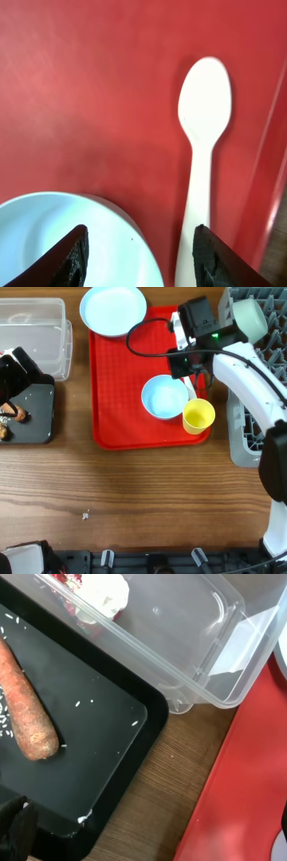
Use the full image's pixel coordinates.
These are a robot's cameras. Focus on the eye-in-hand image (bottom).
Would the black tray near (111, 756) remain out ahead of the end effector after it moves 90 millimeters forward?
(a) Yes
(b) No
(a) Yes
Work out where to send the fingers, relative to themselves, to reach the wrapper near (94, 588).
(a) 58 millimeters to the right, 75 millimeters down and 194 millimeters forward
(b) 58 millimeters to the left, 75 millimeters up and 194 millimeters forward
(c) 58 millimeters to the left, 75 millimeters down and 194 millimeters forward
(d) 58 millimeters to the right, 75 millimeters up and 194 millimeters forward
(b) 58 millimeters to the left, 75 millimeters up and 194 millimeters forward
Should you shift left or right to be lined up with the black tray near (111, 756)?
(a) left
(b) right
(a) left
